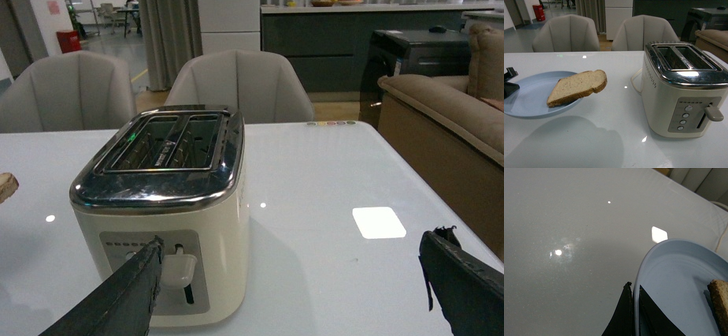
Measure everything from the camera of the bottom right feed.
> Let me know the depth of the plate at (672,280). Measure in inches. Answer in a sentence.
The depth of the plate at (672,280) is 5.6 inches.
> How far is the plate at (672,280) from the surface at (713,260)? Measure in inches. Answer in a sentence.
A string stretched from the plate at (672,280) to the surface at (713,260) would measure 2.8 inches.
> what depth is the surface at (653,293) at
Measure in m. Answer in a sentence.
Relative to the camera, the surface at (653,293) sits at a depth of 0.123 metres.
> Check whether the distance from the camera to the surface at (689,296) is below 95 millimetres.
No.
